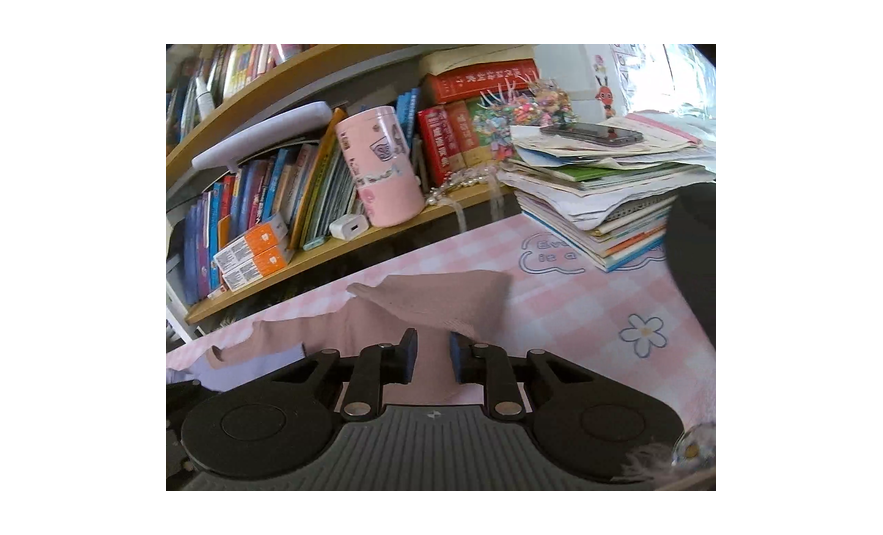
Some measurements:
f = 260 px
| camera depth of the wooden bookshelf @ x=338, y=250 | 14.1 inches |
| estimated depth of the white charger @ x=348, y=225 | 13.7 inches |
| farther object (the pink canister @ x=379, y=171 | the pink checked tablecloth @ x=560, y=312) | The pink canister |
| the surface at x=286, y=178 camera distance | 14.0 inches |
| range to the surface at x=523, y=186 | 10.0 inches |
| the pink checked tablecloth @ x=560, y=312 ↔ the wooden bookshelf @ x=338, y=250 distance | 12.0 inches |
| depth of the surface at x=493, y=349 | 3.6 inches |
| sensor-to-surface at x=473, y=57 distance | 11.9 inches |
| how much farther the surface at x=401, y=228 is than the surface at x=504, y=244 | 2.5 inches |
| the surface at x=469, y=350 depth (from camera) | 3.8 inches |
